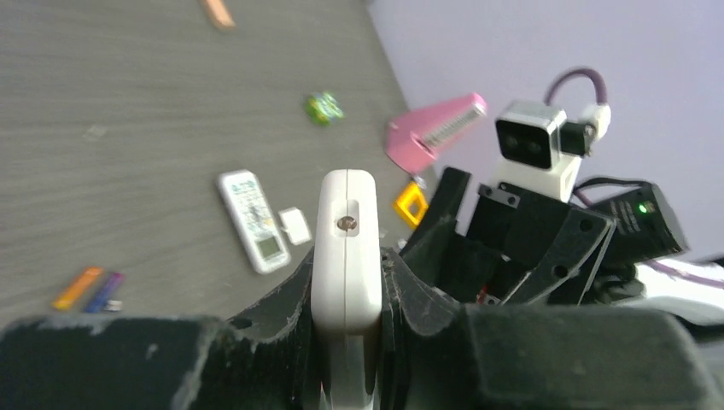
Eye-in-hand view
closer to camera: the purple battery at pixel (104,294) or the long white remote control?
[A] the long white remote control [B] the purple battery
B
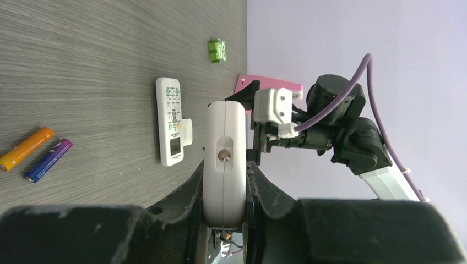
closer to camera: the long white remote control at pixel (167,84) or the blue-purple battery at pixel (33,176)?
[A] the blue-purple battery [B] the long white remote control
A
